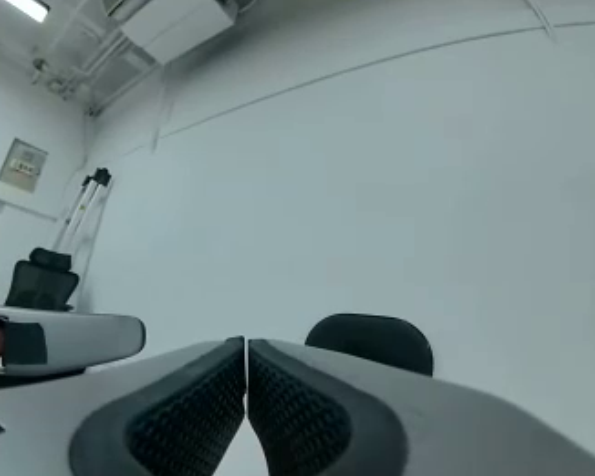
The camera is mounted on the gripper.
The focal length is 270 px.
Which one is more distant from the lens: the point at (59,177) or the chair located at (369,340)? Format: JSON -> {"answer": "point at (59,177)"}
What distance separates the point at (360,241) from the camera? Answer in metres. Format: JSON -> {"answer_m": 0.985}
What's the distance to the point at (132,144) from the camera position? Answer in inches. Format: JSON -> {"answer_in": 76.6}
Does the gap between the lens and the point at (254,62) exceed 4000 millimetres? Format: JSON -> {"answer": false}
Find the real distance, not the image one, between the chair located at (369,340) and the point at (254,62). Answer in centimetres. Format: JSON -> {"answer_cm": 156.8}
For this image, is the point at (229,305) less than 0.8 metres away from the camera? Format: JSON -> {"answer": false}
